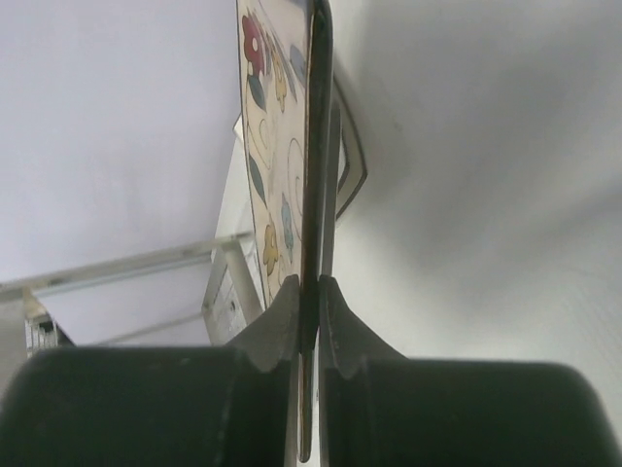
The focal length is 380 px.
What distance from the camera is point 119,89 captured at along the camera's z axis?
1.748 ft

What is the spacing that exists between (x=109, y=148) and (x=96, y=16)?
9.07 inches

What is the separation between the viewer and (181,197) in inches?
31.85

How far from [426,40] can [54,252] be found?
883 millimetres

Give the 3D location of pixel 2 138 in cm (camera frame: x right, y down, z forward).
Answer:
(-44.6, -14.4, 54.1)

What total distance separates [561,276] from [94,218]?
0.815m

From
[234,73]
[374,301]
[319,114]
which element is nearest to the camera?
[319,114]

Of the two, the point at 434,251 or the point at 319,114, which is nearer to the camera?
the point at 319,114

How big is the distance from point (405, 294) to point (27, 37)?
51.0cm

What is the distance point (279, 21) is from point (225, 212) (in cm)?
74.4

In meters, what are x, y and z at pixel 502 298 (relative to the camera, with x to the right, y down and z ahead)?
(0.126, 0.039, 0.249)

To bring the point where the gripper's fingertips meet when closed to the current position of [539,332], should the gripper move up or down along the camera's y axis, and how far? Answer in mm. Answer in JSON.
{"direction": "down", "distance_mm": 40}

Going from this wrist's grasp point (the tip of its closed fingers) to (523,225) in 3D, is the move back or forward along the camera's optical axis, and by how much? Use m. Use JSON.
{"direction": "forward", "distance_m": 0.077}

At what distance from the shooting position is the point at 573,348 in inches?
8.39

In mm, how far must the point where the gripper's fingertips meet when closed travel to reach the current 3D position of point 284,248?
23

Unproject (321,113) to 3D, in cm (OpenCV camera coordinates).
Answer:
(0.2, -3.3, 9.9)

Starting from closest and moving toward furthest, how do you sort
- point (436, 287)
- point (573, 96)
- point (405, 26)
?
point (573, 96) < point (405, 26) < point (436, 287)

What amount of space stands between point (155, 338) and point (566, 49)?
1.007 meters

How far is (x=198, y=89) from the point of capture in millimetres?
581

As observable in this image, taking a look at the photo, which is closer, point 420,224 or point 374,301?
point 420,224

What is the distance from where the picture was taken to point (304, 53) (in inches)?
3.75

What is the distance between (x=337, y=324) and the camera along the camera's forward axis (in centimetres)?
9.3

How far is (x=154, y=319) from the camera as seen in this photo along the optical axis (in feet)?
3.181

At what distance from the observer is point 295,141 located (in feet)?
0.388

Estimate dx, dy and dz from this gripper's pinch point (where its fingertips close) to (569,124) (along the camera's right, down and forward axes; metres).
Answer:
(0.130, -0.075, 0.038)

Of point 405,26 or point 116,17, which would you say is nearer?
point 405,26

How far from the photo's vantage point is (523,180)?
219 mm
